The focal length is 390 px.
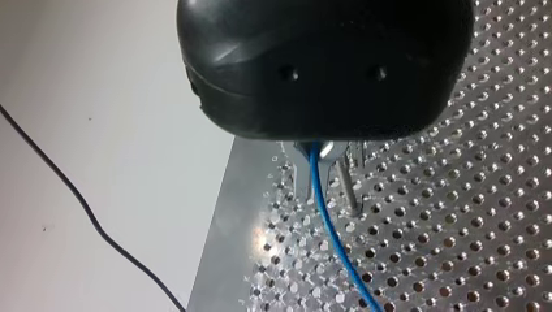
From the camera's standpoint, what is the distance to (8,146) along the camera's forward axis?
1.348 m

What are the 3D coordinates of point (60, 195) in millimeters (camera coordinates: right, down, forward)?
(-673, 95, 1223)

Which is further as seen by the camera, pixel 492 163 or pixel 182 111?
pixel 182 111

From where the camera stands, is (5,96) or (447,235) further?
(5,96)

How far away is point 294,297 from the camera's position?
336 millimetres

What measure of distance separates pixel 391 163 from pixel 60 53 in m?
1.591

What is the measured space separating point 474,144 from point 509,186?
4.5 cm

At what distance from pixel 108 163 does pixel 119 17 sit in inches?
25.52

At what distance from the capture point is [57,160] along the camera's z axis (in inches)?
52.50

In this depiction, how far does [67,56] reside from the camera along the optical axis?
5.048 ft

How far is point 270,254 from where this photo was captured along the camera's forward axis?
0.356 meters

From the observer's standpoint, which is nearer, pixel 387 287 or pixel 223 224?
pixel 387 287

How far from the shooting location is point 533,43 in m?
0.370

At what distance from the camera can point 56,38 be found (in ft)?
5.244

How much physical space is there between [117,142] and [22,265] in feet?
1.492

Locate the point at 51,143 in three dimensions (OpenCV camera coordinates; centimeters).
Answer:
(-78.7, -7.3, 137.3)

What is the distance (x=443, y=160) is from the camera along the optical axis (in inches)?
13.77

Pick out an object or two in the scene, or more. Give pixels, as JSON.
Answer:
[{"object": "thin black wire", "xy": [90, 215]}]
